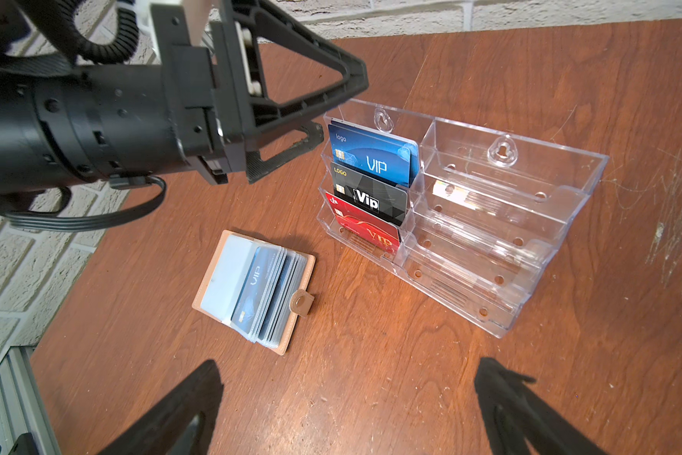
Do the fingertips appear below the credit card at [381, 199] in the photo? yes
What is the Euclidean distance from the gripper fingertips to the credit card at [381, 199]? 15.5 centimetres
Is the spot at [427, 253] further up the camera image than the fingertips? yes
